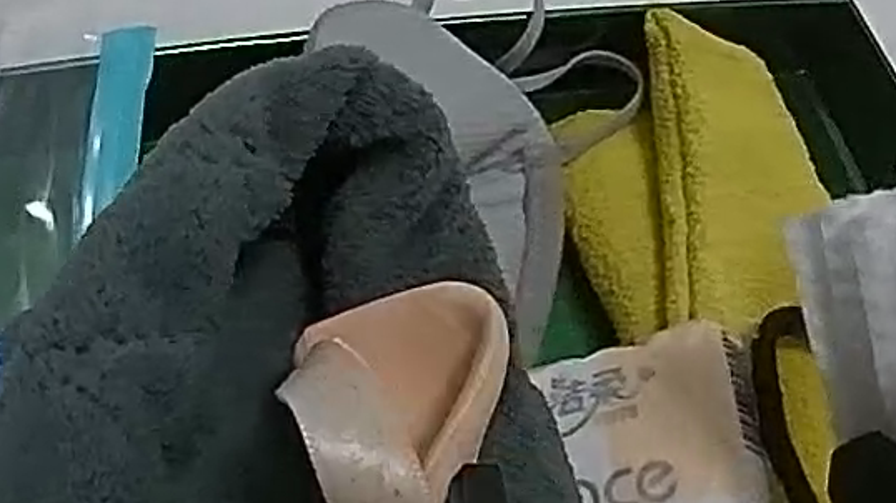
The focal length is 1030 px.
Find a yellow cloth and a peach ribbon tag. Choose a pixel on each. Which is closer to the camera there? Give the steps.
Yellow cloth: pixel (703, 184), depth ≈ 22.7 cm
Peach ribbon tag: pixel (393, 400), depth ≈ 12.2 cm
Depths: 12.2 < 22.7
Answer: peach ribbon tag
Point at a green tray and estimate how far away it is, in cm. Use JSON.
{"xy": [853, 75], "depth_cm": 27.7}
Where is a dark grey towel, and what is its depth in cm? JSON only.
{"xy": [145, 350], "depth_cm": 12.0}
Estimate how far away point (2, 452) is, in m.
0.111
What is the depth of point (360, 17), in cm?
22.6
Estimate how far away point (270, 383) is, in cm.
12.8
